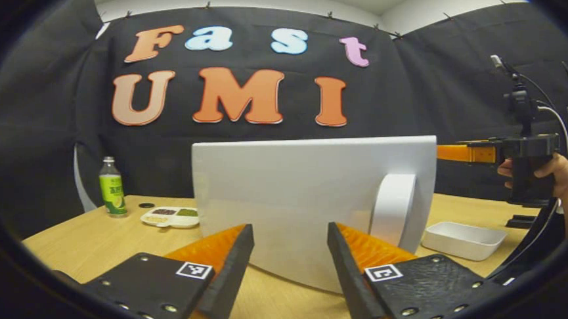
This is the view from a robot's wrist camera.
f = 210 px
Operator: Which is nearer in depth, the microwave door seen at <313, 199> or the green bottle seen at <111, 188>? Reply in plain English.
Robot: In the comparison between the microwave door seen at <313, 199> and the green bottle seen at <111, 188>, the closer to the camera is the microwave door.
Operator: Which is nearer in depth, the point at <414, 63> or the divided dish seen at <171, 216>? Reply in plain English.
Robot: In the comparison between the point at <414, 63> and the divided dish seen at <171, 216>, the closer to the camera is the divided dish seen at <171, 216>.
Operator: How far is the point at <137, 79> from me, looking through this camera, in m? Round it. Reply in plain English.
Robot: Measured from the camera, the point at <137, 79> is 0.76 m away.
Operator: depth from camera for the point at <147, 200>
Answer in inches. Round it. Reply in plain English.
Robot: The camera sees the point at <147, 200> at a depth of 26 in.
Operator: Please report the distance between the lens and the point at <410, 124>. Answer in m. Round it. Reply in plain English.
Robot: Seen from the camera, the point at <410, 124> lies at a depth of 0.84 m.
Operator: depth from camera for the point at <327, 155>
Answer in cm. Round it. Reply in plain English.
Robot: Along the camera's viewing axis, the point at <327, 155> is 18 cm out.
